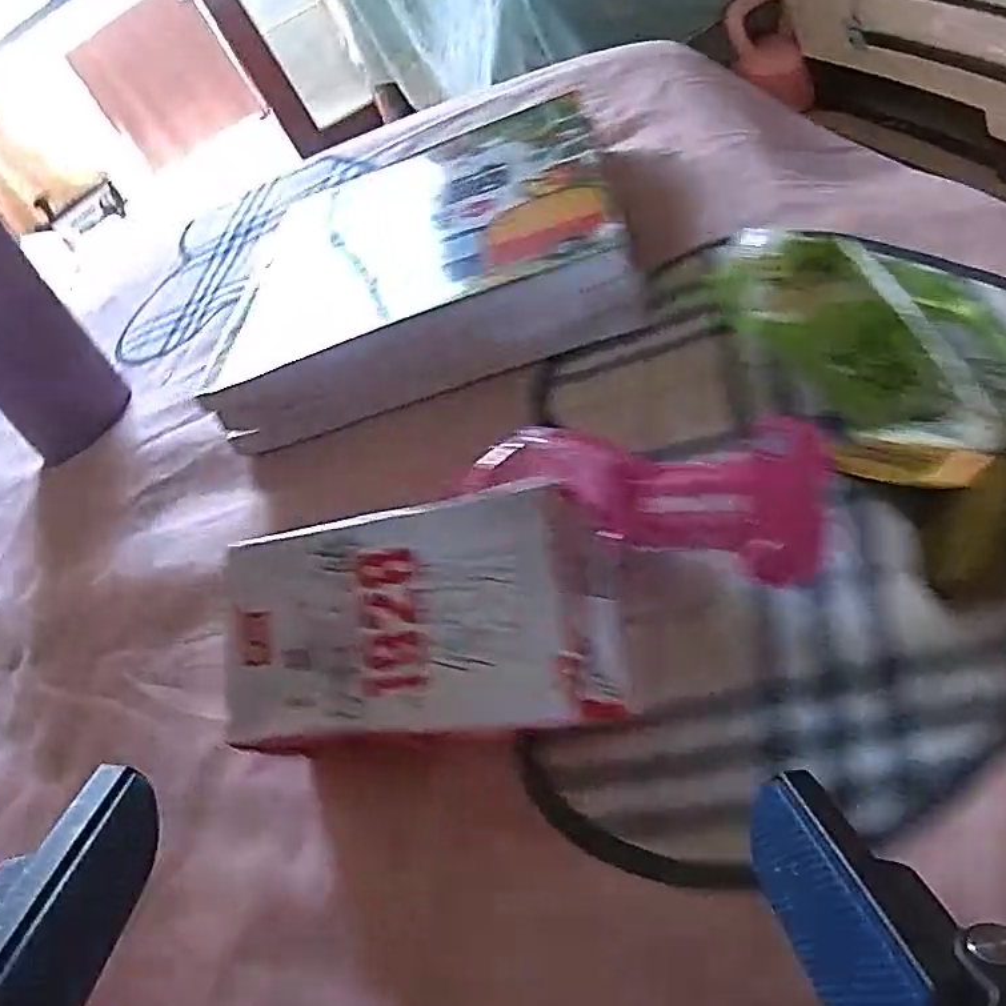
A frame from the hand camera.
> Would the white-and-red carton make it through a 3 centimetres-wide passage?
no
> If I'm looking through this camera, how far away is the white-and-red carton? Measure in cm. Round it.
The camera's distance to the white-and-red carton comes out to 17 centimetres.
